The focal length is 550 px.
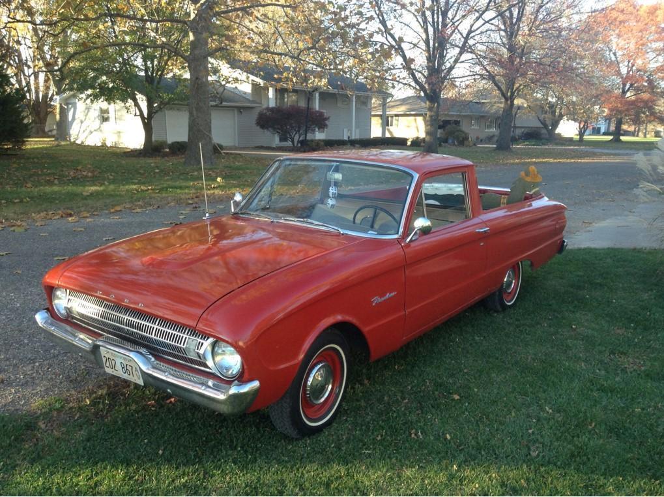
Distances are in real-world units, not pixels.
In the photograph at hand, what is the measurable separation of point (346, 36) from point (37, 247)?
10145 millimetres

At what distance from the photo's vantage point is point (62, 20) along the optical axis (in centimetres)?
1223

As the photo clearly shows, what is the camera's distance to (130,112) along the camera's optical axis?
25.8m

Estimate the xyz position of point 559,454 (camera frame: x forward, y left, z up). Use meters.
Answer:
(3.04, -1.26, -1.14)

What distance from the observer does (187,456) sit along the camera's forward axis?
2.92 metres

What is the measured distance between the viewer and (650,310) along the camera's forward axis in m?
5.28

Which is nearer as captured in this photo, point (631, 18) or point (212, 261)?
point (212, 261)

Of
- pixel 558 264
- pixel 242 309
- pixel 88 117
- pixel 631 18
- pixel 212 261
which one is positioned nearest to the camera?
pixel 242 309

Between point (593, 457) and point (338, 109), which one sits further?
point (338, 109)

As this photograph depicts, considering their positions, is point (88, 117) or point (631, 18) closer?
point (88, 117)

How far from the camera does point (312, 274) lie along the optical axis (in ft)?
9.88

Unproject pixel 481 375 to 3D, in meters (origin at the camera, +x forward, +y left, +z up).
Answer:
(3.95, -1.08, -0.91)

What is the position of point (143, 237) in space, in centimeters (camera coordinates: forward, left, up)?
(383, 132, 8)

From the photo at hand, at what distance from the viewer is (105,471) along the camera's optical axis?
2.76 metres

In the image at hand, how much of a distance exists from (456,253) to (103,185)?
1052 cm

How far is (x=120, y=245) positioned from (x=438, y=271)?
2.20 metres

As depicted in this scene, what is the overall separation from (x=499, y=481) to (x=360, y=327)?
110cm

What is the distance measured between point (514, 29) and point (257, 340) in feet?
90.2

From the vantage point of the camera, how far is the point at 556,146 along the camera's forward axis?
4362cm

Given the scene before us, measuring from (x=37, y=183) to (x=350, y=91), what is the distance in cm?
939

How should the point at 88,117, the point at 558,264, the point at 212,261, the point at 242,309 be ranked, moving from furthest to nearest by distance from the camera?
the point at 88,117 > the point at 558,264 > the point at 212,261 > the point at 242,309

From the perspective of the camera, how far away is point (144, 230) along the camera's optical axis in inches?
313

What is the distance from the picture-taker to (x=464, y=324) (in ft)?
16.3
